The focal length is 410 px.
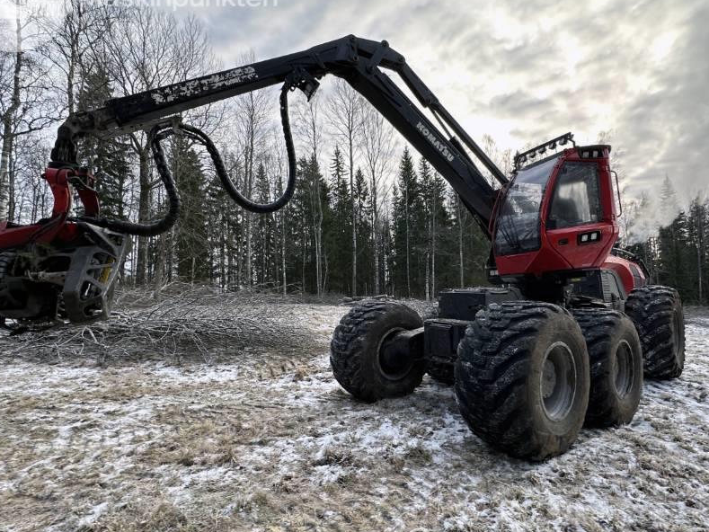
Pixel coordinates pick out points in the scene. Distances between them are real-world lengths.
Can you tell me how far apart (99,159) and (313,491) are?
17.2 metres

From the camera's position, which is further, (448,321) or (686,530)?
(448,321)

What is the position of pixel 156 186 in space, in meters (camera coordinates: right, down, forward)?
(-6.48, -2.66, 14.40)

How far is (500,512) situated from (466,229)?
27.3 meters

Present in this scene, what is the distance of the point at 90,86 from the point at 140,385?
1346 centimetres

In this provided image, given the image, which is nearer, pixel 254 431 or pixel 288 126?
pixel 254 431

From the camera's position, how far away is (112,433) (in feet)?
11.8

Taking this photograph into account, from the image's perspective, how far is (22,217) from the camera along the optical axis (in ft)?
90.4

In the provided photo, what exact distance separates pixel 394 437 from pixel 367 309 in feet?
4.33

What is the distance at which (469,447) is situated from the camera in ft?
9.96

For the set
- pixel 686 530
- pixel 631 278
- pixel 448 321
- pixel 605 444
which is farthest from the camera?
pixel 631 278

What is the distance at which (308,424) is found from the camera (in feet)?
12.0

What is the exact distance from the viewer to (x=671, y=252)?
130ft

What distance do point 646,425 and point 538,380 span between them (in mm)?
1752

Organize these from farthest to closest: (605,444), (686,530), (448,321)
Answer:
(448,321), (605,444), (686,530)

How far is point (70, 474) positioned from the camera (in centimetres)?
287

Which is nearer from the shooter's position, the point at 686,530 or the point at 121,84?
the point at 686,530

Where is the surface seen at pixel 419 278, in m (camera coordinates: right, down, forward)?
(5.75, 1.04, 35.07)

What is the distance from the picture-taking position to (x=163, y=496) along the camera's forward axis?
99.2 inches

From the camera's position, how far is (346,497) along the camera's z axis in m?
2.46

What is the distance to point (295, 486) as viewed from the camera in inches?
102

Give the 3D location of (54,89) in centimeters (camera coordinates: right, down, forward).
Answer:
(-907, -541, 1353)

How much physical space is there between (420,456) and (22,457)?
9.25ft
